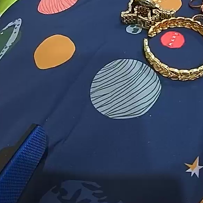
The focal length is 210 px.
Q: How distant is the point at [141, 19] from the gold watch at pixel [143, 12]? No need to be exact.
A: 1 cm.
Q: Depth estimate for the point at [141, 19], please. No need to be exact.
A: 16 cm.
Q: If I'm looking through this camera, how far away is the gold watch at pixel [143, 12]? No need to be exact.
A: 17 cm.
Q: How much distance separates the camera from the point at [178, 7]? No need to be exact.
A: 18 cm.
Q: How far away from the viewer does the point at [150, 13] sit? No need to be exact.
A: 16 cm.
